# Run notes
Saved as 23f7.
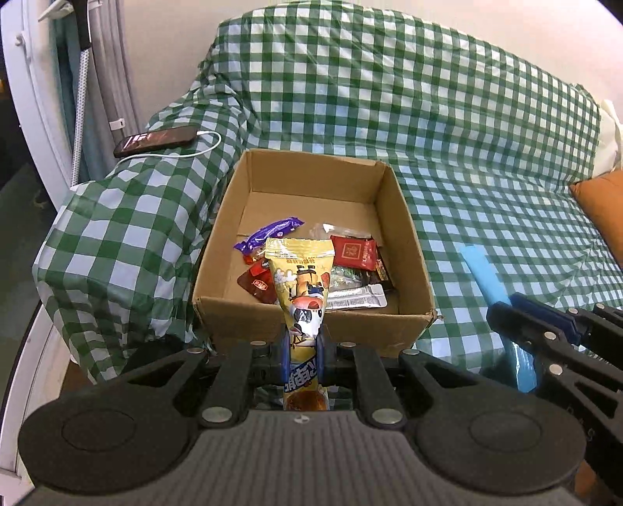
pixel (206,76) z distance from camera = 66.2 centimetres.
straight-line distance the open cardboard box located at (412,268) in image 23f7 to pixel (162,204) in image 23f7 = 35.5 centimetres.
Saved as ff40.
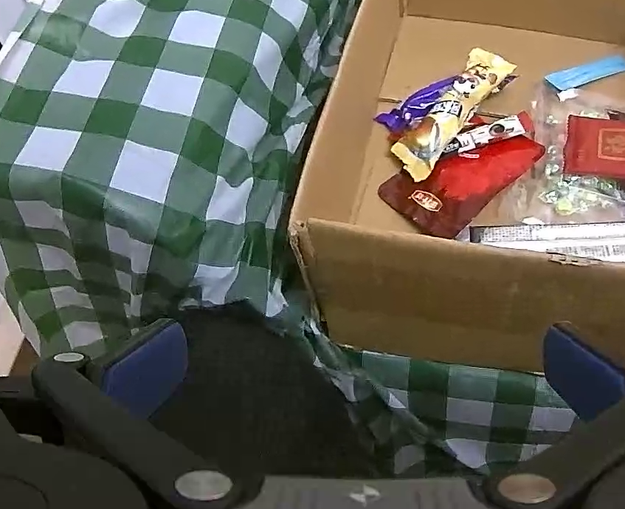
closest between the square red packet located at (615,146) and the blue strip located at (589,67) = The square red packet.
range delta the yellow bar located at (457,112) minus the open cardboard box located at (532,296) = 11.7 centimetres.
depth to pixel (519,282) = 25.9 centimetres.
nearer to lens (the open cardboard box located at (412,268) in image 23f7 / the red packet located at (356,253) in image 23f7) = The open cardboard box.
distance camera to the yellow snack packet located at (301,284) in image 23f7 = 14.2 centimetres.
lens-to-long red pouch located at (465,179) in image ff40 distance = 37.3 centimetres.
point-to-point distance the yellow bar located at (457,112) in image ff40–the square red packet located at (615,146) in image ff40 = 12.2 centimetres.
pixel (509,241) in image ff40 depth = 35.5 centimetres.
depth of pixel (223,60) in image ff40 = 33.0 centimetres.
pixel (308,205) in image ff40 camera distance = 28.7 centimetres.
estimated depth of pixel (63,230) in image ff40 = 30.6 centimetres.
